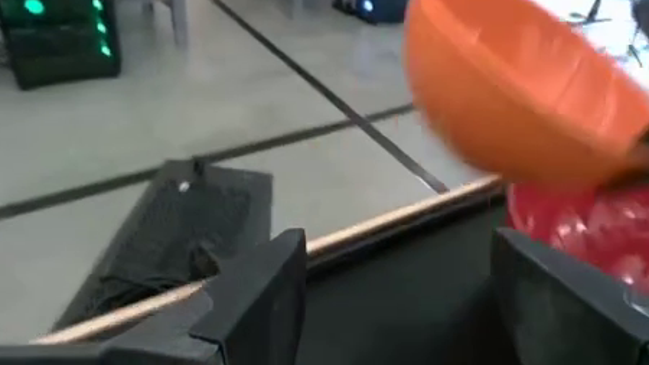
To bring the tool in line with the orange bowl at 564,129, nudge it right.
